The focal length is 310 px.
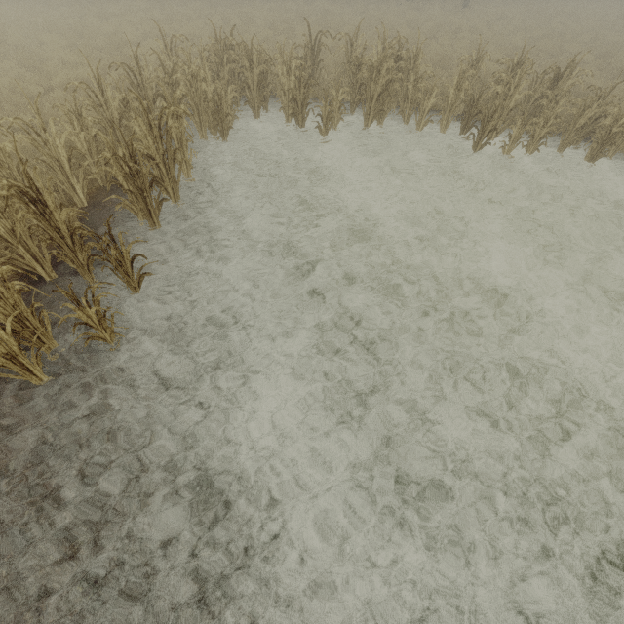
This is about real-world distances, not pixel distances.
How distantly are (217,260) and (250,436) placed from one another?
3211 millimetres

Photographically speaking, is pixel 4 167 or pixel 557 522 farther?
pixel 4 167

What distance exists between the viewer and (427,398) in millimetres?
4320

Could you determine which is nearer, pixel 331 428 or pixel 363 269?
pixel 331 428

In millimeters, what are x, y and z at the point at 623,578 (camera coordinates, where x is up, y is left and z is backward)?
(-2759, -3223, -3229)

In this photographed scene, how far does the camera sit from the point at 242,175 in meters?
7.57

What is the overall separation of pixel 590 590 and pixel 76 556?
510cm

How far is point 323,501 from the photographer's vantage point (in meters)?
3.45

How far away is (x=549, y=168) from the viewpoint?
8547mm

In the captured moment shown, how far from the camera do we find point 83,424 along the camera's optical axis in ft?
12.3

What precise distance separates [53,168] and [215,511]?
21.1ft

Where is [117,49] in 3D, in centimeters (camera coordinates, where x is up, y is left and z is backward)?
(1013, 750, -1202)

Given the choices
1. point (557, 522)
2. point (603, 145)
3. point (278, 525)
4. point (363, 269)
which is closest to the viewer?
point (278, 525)

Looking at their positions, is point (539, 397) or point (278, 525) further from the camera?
point (539, 397)

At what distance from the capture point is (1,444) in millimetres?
3551

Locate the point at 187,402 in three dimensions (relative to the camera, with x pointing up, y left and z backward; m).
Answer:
(-1.16, 1.60, -4.02)

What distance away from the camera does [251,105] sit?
912 cm

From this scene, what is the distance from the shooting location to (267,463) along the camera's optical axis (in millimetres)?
3639

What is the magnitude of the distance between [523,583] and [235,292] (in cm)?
502

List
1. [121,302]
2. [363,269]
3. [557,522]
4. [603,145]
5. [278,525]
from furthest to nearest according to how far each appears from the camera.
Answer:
[603,145] > [363,269] > [121,302] > [557,522] > [278,525]

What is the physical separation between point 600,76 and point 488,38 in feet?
17.8

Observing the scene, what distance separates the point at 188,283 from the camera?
527 centimetres

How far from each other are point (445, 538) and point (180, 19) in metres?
21.9
